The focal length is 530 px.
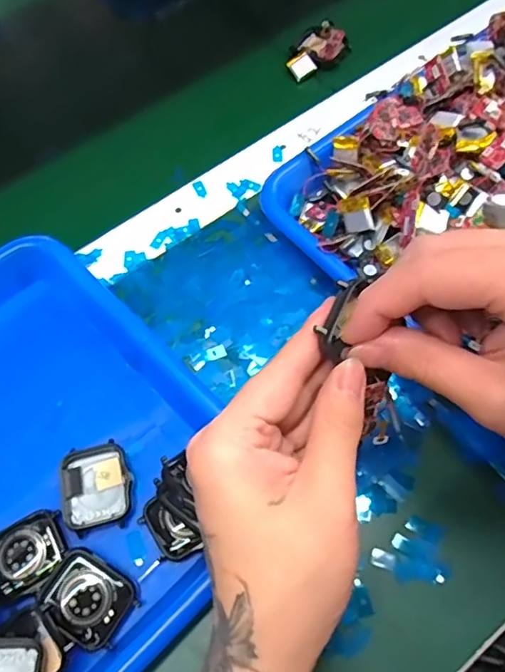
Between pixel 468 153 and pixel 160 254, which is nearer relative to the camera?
pixel 468 153

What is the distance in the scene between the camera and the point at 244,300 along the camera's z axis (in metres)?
0.355

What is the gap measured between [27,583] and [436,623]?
21.2 centimetres

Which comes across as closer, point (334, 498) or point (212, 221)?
point (334, 498)

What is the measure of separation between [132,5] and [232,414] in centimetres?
69.9

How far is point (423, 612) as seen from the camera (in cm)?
27.4

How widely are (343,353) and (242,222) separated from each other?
0.194 m

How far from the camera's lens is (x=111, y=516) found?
290 mm

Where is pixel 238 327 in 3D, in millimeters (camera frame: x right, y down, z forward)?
(-9, -6, 347)

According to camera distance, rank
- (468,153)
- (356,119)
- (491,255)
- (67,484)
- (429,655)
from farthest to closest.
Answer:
(356,119) → (468,153) → (67,484) → (429,655) → (491,255)

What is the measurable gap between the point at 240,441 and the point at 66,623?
150mm

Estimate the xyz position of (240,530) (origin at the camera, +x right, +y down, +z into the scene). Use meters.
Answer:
(-0.004, 0.069, 0.189)

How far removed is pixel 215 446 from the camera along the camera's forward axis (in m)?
0.197

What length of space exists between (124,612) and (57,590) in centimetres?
3.6

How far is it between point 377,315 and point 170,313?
18.4 cm

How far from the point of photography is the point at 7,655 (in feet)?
0.831

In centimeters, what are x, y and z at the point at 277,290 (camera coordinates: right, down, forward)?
(1.7, -3.1, 35.7)

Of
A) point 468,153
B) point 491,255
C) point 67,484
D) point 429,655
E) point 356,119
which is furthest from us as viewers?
point 356,119

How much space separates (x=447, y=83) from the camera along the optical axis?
0.375 m

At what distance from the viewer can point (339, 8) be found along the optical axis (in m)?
1.258

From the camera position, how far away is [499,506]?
0.970 feet

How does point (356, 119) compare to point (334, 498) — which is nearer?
point (334, 498)

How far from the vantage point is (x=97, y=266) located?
374 mm
